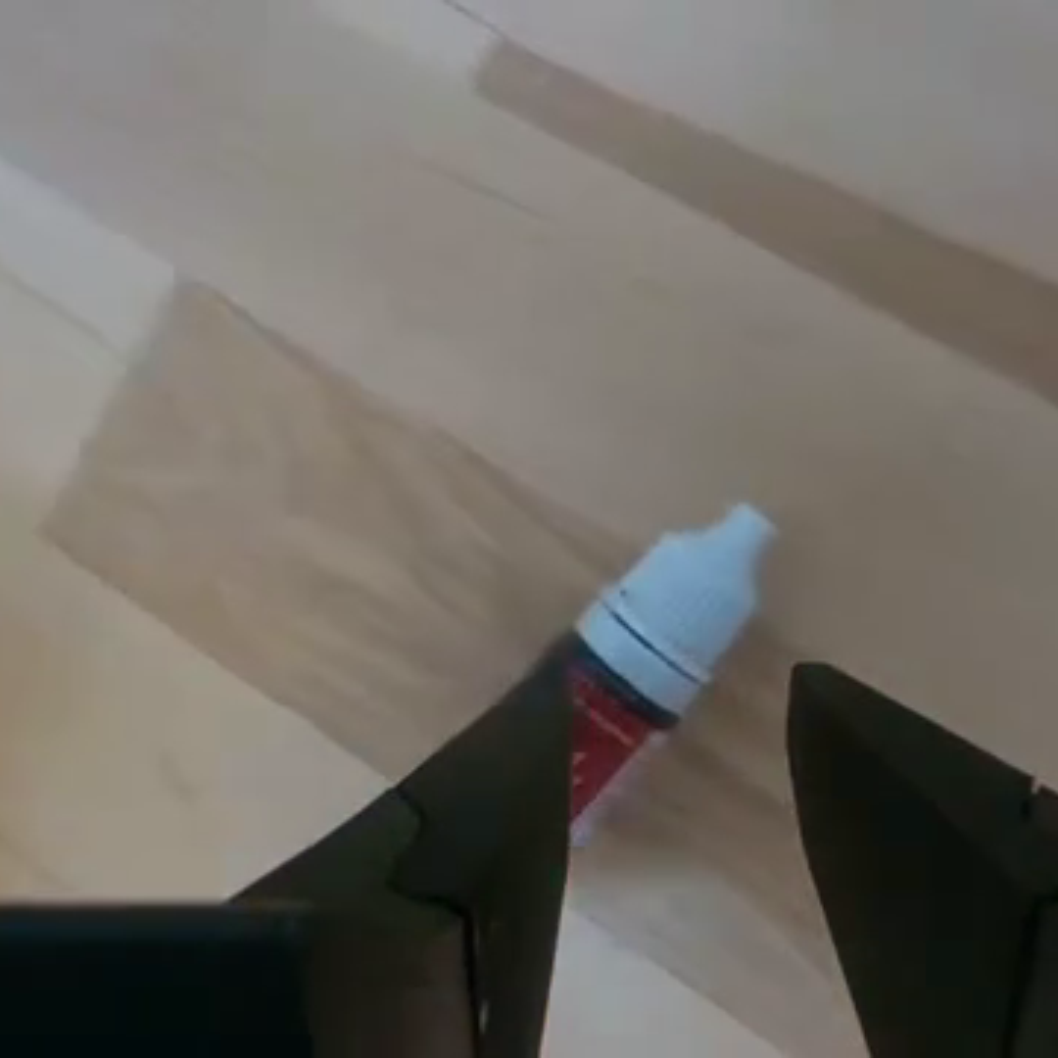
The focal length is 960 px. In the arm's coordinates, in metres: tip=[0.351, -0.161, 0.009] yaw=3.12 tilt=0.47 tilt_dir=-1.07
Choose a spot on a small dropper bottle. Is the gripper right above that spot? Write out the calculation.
Small dropper bottle: at (650, 648)
Where the gripper would land: (703, 694)
Offset right in the image ≈ -0.005 m
Offset up in the image ≈ 0.006 m
Image right, in the arm's axes = (cos(yaw), sin(yaw)) = (cos(3.12), sin(3.12)) = (-1.000, 0.022)
Image up, in the arm's axes = (-sin(yaw), cos(yaw)) = (-0.022, -1.000)
Move = offset right × image right + offset up × image up = -0.005 × (-1.000, 0.022) + 0.006 × (-0.022, -1.000) = (0.005, -0.006) m
Target = tip + move = (0.351, -0.161) + (0.005, -0.006) = (0.356, -0.167) m
Distance to move = √(0.005² + (-0.006)²) = 0.008 m
Lined up (within 0.02 m)? 0.008 < 0.02, so yes
